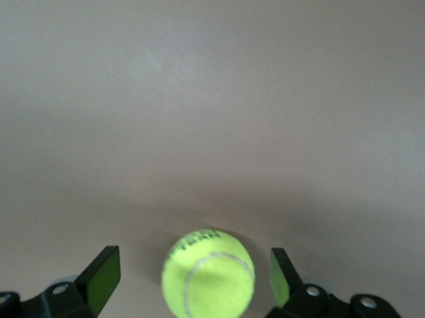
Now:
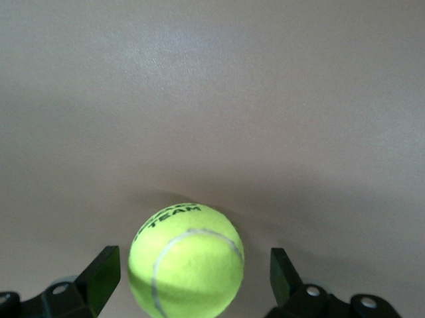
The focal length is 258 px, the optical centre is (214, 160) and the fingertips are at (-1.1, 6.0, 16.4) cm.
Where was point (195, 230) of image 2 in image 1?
[217, 254]
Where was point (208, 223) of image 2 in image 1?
[226, 248]
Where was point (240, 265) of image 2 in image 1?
[251, 282]
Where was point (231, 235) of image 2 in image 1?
[244, 257]
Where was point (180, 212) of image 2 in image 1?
[205, 238]
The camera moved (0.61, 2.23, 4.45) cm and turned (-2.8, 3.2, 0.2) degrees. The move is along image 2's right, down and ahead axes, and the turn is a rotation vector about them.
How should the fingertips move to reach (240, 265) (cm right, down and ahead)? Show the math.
In image 1: (251, 282)
Lens distortion: small
Corrected for the turn = (251, 282) rotated by (2.8, -3.2, -0.2) degrees = (236, 266)
Shift in x = 236 - 240 = -4 px, too small to triangulate
Depth ≈ 14.8 cm
Right of the camera = (x - centre x) × depth / focal length = (240 - 214) × 14.8 / 258 = 1.5 cm
Down from the camera = (y - centre y) × depth / focal length = (265 - 160) × 14.8 / 258 = 6.0 cm
From the fingertips = (right, down, depth) - fingertips = (1.5, 6.0, 14.8) - (-1.1, 6.0, 16.4) = (2.6, 0.0, -1.6) cm
Between the fingers? maybe
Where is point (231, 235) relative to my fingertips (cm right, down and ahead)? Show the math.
In image 1: (244, 257)
Lens distortion: small
Corrected for the turn = (244, 257) rotated by (2.8, -3.2, -0.2) degrees = (229, 242)
Shift in y = 242 - 235 = 7 px, too small to triangulate
Depth ≈ 14.8 cm
Right of the camera = (x - centre x) × depth / focal length = (231 - 214) × 14.8 / 258 = 1.0 cm
Down from the camera = (y - centre y) × depth / focal length = (235 - 160) × 14.8 / 258 = 4.3 cm
From the fingertips = (right, down, depth) - fingertips = (1.0, 4.3, 14.8) - (-1.1, 6.0, 16.4) = (2.1, -1.7, -1.6) cm
Between the fingers? maybe
